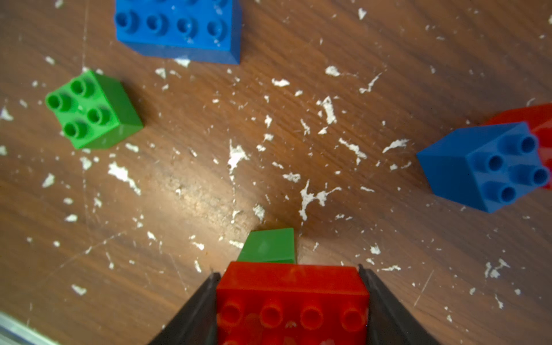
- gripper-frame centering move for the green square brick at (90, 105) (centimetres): left: 11; up: 7
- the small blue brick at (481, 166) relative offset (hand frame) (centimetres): right: 9; up: 5; forward: 2
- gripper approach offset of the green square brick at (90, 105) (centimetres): 5
